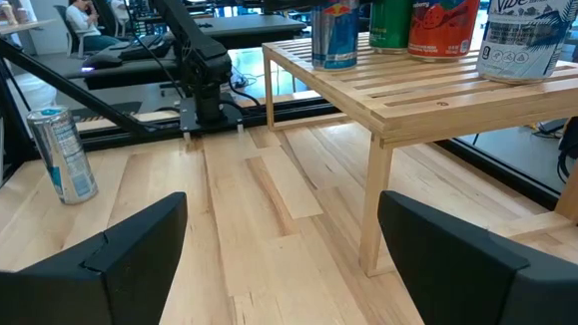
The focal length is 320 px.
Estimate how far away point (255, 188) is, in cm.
46.3
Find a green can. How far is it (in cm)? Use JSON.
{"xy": [392, 27], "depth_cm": 40.9}
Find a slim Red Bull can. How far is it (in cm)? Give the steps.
Position in the image: (334, 15)
Edges: (312, 18), (357, 18)
Size in the image = 357 - 312 = 45 px
Physical size: about 4.8 cm
Depth = focal length * physical size / size in the image = 320 * 4.8 / 45 = 34.1 cm
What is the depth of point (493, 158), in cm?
46.4
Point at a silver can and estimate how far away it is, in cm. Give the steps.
Position in the image: (51, 124)
Edges: (46, 108), (79, 201)
Size in the image = sqrt((79 - 46)^2 + (201 - 108)^2) = 99 px
Physical size: about 13.5 cm
Depth = focal length * physical size / size in the image = 320 * 13.5 / 99 = 43.6 cm
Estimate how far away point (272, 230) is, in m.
0.382
